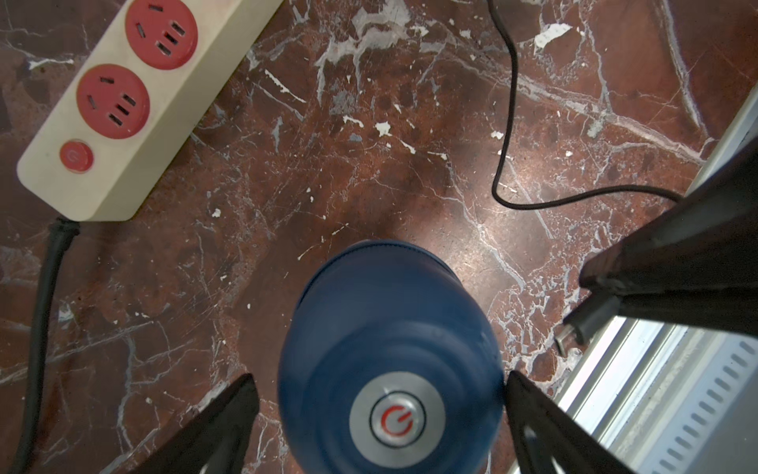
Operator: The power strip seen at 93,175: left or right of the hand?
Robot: Left
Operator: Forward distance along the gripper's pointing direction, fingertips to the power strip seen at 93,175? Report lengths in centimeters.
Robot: 8.5 centimeters
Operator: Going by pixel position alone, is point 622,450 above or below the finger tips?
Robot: Below
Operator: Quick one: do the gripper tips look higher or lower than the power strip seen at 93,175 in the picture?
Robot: Lower
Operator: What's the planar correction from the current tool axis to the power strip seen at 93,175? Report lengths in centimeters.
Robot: Left 15.9 centimeters / up 4.9 centimeters
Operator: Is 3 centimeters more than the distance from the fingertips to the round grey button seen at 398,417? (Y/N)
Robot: Y
